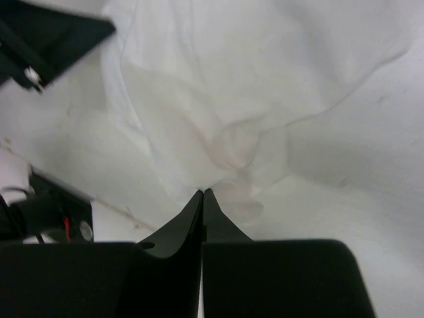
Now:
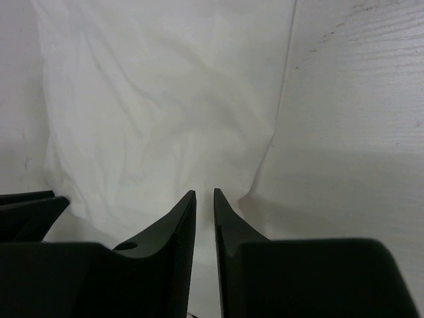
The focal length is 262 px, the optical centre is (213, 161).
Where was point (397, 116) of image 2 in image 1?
out of view
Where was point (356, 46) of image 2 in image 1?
out of view
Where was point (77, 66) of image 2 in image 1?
out of view
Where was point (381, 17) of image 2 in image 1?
out of view
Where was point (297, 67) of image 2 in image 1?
out of view
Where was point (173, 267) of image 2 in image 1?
on the gripper
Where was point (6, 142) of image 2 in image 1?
hidden
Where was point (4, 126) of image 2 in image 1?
hidden
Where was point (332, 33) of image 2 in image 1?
out of view
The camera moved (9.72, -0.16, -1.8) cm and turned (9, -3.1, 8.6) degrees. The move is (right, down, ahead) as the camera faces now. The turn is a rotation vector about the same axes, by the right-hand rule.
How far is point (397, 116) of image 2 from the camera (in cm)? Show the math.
Match in image 1: out of view, so can't triangulate
Depth by eye ≈ 12.6 cm
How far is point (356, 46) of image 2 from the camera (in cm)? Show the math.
Match in image 1: out of view, so can't triangulate
Depth by eye ≈ 13.1 cm
